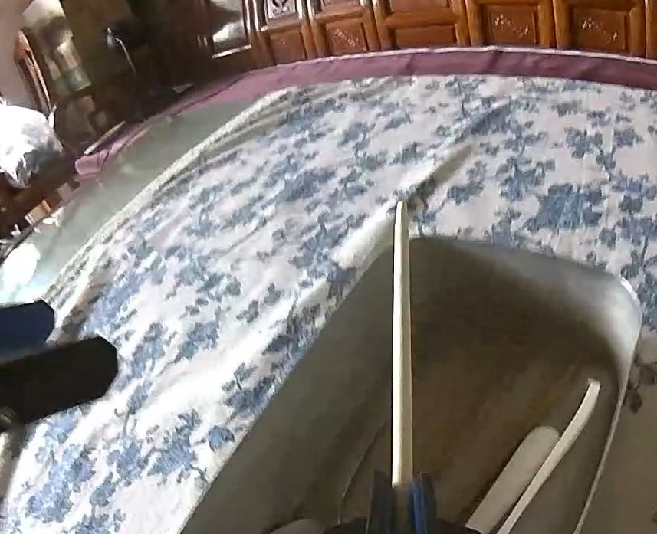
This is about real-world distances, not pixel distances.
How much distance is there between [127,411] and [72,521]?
8.1 cm

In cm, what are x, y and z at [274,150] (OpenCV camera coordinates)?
(-6.3, -13.3, 52.5)

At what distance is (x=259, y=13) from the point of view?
143.7 cm

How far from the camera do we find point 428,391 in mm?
219

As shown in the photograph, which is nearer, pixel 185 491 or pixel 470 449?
pixel 470 449

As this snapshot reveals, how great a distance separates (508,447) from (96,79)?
6.117ft

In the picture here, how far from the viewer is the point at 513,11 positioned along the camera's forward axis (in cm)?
100.7

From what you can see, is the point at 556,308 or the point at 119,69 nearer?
the point at 556,308

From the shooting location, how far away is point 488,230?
30.2 cm

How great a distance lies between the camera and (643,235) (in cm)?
25.8

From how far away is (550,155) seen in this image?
36.0cm

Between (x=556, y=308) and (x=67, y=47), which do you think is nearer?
(x=556, y=308)

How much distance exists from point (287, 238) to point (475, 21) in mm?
1024

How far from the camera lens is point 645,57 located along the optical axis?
0.852 metres

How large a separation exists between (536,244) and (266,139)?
378mm

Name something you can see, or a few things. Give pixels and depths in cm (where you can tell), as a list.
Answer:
- metal tray [604,316]: 17.9 cm
- white chopstick [400,347]

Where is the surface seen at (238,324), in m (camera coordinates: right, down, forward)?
(-0.060, 0.036, 0.307)

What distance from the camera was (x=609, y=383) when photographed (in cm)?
18.3
